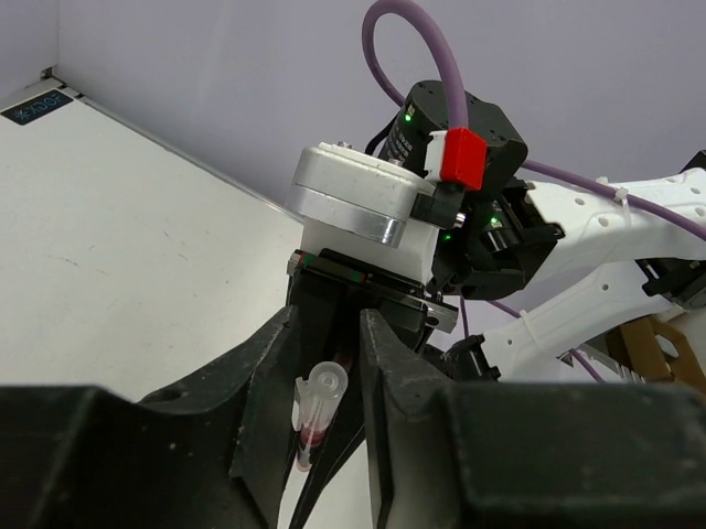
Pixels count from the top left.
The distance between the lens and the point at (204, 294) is 58 centimeters.
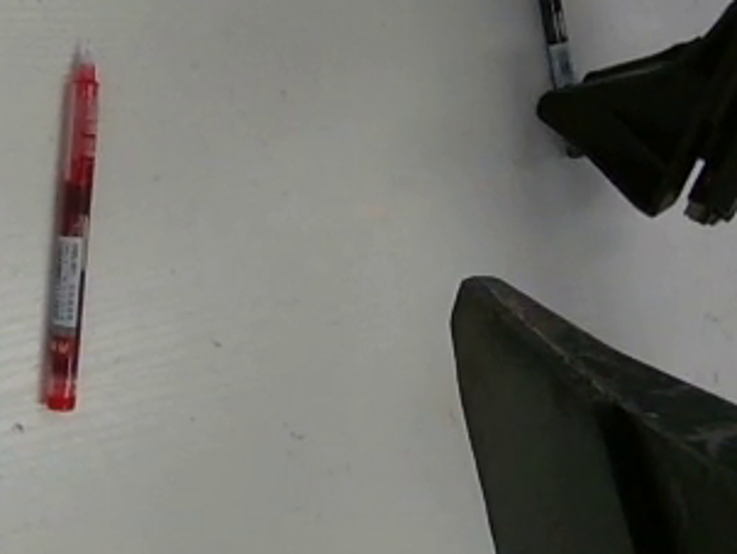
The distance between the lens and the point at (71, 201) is 31 centimeters.
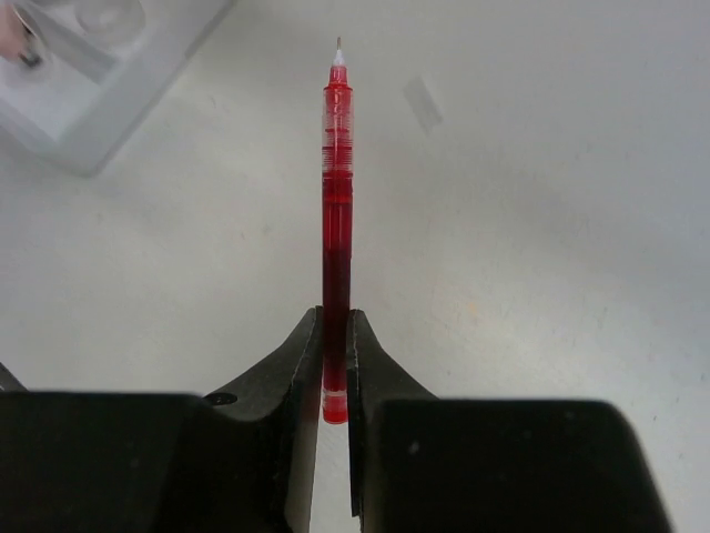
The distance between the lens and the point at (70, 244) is 35 centimeters.
